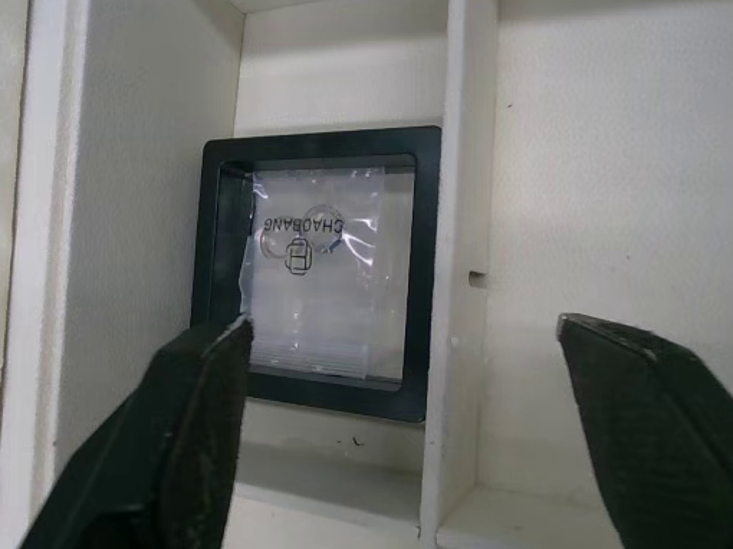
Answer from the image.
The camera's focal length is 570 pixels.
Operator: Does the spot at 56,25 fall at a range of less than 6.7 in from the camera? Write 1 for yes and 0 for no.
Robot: 1
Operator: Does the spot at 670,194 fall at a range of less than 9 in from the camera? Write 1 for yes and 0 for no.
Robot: 1
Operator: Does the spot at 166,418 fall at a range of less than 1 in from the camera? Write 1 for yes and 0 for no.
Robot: 0
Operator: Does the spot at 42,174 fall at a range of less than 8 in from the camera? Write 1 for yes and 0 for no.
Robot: 1
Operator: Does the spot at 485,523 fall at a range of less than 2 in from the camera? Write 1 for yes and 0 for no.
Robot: 0
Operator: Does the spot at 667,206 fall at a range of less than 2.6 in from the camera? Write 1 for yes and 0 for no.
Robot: 0
